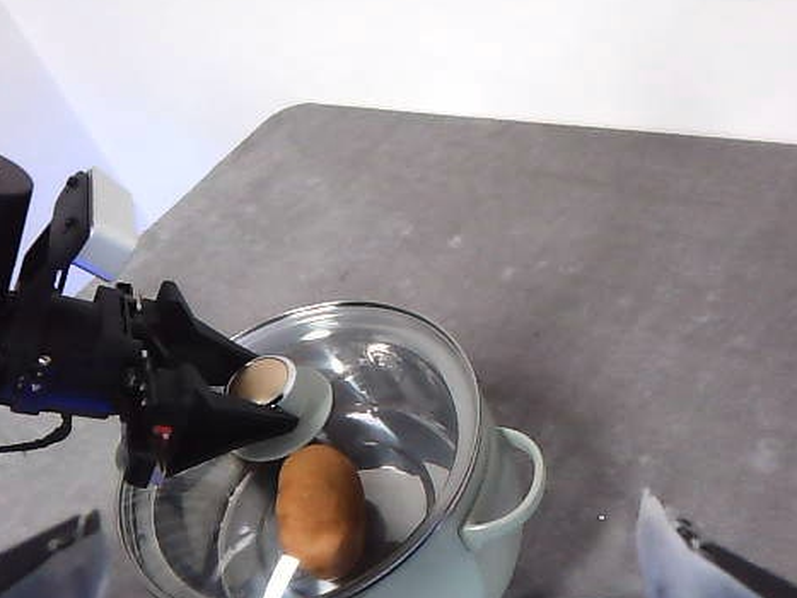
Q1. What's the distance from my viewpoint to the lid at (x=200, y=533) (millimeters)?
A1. About 528 mm from the camera.

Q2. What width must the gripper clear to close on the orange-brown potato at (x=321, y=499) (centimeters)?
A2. I'd say 5.6 cm.

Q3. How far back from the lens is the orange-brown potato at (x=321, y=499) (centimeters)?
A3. Roughly 48.0 cm from the viewpoint.

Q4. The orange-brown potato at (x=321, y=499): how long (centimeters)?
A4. About 8.4 cm, I think.

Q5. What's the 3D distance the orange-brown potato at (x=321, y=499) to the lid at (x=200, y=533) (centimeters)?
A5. About 10.4 cm, straight-line.

